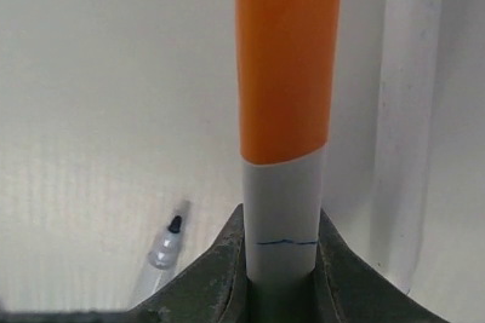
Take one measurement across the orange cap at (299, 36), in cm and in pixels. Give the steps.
Actual size: about 1.2 cm
Edges: (237, 36), (335, 36)
Size in pixels = 335 - 237 = 98 px
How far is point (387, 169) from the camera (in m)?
0.14
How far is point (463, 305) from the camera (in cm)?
15.9
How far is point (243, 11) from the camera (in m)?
0.06
